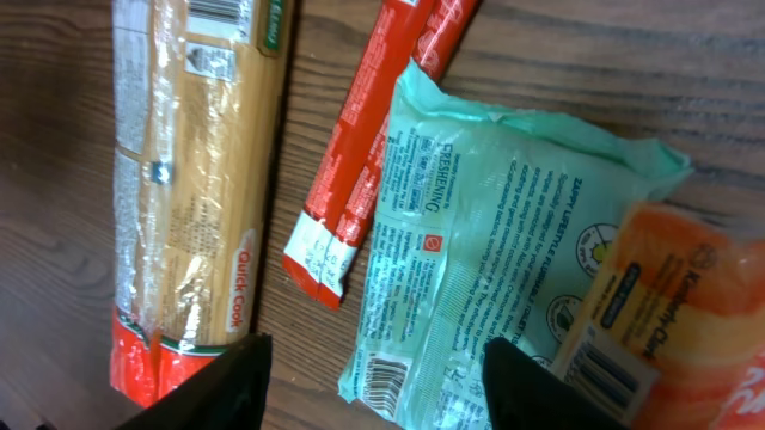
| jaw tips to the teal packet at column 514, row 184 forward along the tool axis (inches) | 0.8 |
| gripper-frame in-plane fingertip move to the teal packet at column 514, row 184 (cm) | right: 3.4, up: 3.7 |
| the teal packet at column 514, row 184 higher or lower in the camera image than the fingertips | higher |
